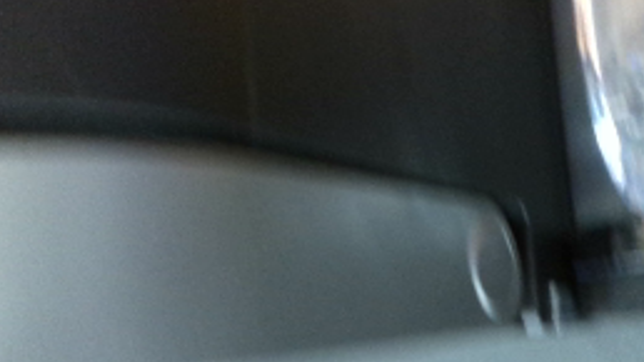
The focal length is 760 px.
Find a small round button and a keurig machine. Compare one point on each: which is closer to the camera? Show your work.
Small round button: at (492, 268), depth ≈ 17.7 cm
Keurig machine: at (248, 253), depth ≈ 11.0 cm
Depths: 11.0 < 17.7
Answer: keurig machine
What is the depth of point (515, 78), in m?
0.200
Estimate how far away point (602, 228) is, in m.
0.203
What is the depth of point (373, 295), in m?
0.134
